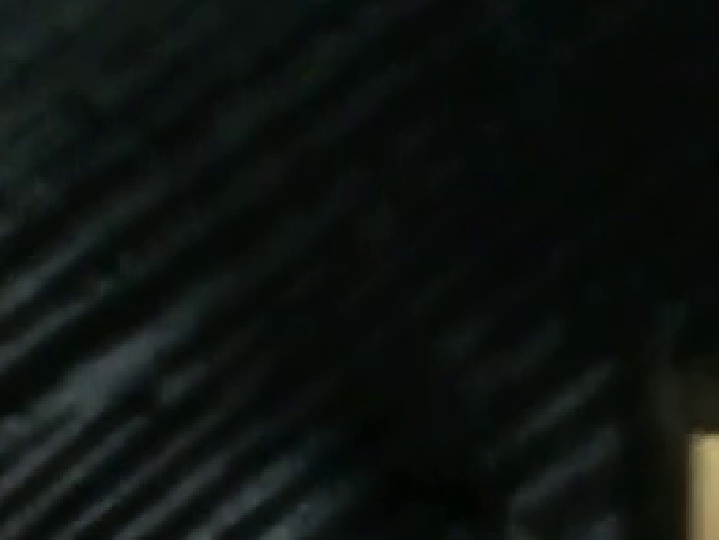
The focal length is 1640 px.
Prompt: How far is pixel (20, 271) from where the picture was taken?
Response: roughly 12.6 cm

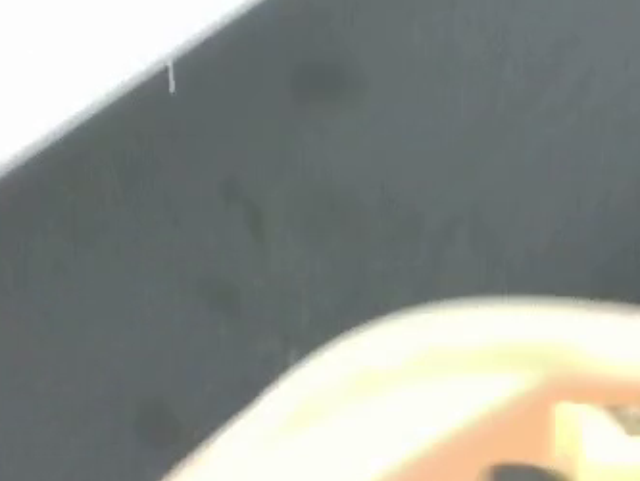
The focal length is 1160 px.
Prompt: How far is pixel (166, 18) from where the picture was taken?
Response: roughly 35.0 cm

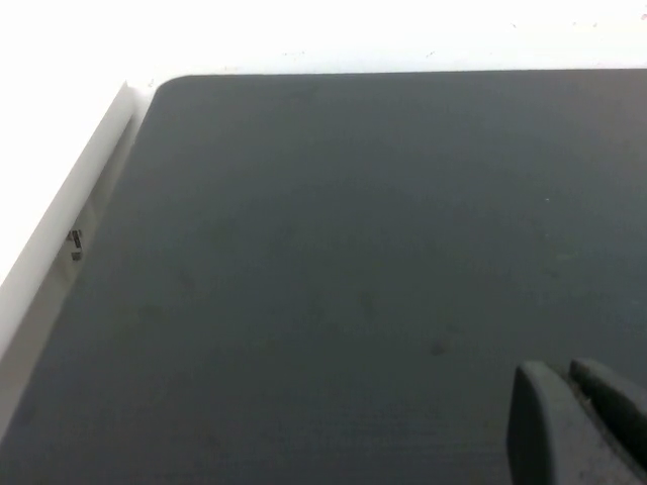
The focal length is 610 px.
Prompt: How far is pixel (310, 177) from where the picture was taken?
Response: roughly 43.1 cm

